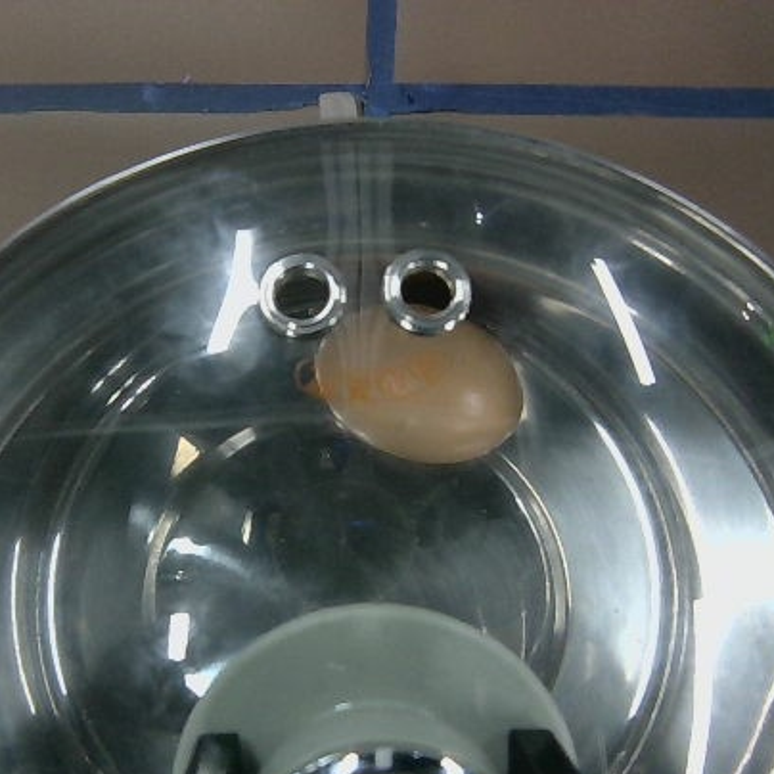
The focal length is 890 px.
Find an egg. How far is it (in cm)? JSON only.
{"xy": [424, 397], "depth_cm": 24.8}
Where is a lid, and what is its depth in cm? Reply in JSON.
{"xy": [121, 464], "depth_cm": 26.1}
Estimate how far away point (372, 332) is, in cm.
23.9
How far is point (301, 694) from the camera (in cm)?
15.8
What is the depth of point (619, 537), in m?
0.260
